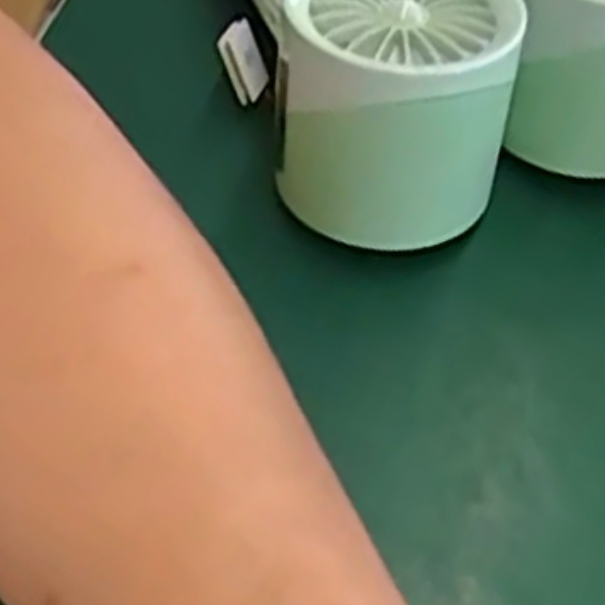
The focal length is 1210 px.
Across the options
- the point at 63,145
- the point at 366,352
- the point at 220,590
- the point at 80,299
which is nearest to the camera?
the point at 220,590

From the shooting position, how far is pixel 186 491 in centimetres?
21.6

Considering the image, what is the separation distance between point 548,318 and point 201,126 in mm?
123

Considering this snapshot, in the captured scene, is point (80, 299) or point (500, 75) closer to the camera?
point (80, 299)

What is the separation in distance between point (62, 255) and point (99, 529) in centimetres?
5.8

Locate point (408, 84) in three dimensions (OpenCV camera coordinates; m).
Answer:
(0.026, -0.053, 0.294)

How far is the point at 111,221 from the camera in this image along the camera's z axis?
0.26 meters

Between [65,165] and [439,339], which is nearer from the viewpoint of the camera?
[65,165]

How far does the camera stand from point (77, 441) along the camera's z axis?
0.753 feet

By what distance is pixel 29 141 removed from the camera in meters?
0.27

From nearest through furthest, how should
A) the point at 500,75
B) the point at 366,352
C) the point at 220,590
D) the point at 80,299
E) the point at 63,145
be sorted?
the point at 220,590 < the point at 80,299 < the point at 63,145 < the point at 500,75 < the point at 366,352

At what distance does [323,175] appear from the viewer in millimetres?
320

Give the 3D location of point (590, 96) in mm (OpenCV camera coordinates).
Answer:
(79, -57, 334)

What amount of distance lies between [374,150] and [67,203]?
86 mm

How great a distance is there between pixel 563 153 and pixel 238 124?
0.10 metres

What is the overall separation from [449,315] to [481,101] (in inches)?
2.49

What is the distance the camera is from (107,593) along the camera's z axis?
0.719 feet

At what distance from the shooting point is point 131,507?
0.710 feet

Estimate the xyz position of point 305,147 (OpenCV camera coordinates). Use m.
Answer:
(0.001, -0.041, 0.320)

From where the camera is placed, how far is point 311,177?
0.32 metres

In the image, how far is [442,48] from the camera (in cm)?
31.1

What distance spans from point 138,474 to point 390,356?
0.13 metres

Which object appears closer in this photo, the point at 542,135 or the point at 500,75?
the point at 500,75
